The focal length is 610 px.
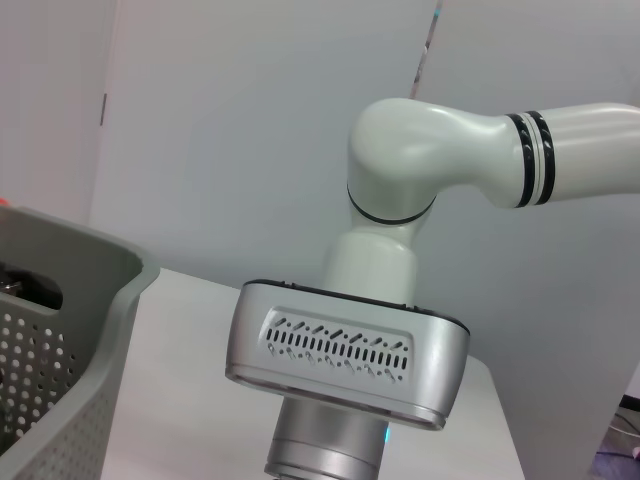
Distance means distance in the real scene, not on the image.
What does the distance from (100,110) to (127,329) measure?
56.0 cm

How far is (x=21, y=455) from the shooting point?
239mm

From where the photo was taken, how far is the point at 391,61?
0.77m

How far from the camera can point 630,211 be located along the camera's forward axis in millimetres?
775

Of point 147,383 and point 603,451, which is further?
point 603,451

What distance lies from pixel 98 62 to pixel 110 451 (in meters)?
0.50

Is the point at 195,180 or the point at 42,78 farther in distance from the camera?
the point at 195,180

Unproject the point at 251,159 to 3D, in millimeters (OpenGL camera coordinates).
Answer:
(-83, 114, -822)

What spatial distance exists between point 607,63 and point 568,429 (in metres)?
0.50

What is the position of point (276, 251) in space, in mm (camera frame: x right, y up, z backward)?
(-52, -11, -860)

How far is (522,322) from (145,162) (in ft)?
1.83

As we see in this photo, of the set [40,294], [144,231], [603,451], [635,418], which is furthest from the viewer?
[635,418]

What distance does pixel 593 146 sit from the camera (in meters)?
0.34

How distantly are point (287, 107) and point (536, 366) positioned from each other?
49.4cm

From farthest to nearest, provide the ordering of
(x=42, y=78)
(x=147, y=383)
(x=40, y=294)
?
1. (x=42, y=78)
2. (x=147, y=383)
3. (x=40, y=294)

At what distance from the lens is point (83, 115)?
767 mm

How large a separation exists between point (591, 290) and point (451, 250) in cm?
18.8

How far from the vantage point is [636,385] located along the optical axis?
244.2 centimetres

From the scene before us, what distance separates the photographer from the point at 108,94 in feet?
2.64

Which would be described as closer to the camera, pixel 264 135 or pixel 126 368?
pixel 126 368

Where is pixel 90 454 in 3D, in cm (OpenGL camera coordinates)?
(-12.2, -11.6, -33.7)

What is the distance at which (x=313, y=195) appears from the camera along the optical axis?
0.83 metres

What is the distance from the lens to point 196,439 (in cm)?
51.2
